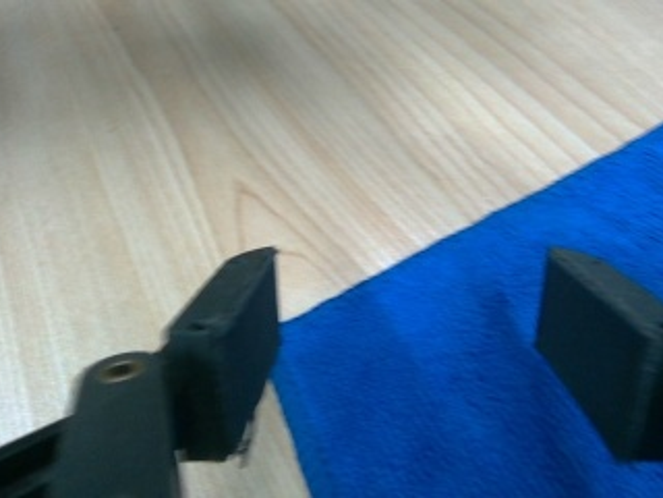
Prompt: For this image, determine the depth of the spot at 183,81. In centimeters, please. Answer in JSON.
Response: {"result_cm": 18.7}

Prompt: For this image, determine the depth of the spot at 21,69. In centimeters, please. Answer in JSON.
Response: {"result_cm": 20.2}

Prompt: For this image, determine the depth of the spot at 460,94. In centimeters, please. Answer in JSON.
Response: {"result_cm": 16.7}

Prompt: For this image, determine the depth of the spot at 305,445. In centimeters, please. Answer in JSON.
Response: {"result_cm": 11.1}

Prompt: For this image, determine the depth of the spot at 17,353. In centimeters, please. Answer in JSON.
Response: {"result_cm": 13.4}

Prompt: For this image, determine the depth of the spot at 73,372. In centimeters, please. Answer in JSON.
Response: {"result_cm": 12.9}

